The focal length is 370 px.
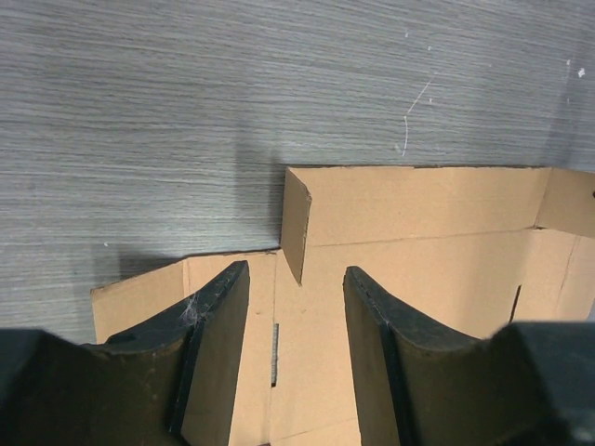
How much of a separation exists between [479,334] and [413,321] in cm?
33.3

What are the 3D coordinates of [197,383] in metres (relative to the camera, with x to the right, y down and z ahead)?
(-0.021, 0.034, 0.077)

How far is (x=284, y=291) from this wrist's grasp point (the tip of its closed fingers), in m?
0.127

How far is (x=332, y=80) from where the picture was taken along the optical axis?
0.769 ft

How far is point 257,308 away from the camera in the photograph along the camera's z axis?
0.883ft

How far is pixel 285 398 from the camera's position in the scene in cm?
30.7

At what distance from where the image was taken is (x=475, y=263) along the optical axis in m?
0.332

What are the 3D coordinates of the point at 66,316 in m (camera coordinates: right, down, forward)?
(-0.144, 0.057, 0.225)

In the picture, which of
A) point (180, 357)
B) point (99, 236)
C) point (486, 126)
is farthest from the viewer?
point (486, 126)

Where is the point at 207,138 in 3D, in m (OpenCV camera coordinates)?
(-0.055, -0.052, 0.220)

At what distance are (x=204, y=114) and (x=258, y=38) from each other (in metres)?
0.055

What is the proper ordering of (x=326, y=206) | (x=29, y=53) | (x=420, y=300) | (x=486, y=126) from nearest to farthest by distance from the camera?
(x=29, y=53)
(x=326, y=206)
(x=486, y=126)
(x=420, y=300)

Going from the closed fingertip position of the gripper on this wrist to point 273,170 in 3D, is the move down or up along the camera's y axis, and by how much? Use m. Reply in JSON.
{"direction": "up", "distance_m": 0.053}

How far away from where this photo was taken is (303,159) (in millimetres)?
245

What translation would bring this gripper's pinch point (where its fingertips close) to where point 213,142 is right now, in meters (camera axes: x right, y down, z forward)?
(-0.049, -0.067, 0.072)

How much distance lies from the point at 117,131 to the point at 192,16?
0.076 meters

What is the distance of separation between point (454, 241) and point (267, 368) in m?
0.190

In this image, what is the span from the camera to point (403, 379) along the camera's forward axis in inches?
2.55

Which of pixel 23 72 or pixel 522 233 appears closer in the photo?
pixel 23 72

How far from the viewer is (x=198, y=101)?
8.35 inches

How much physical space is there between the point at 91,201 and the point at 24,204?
0.033 m

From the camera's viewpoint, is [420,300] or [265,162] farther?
[420,300]

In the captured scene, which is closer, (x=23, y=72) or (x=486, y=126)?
(x=23, y=72)

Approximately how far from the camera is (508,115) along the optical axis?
292 mm

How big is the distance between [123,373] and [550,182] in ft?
1.259

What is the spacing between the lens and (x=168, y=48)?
0.651 feet

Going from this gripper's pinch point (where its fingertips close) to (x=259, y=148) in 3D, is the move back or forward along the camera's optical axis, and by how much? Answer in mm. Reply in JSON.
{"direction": "forward", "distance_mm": 83}
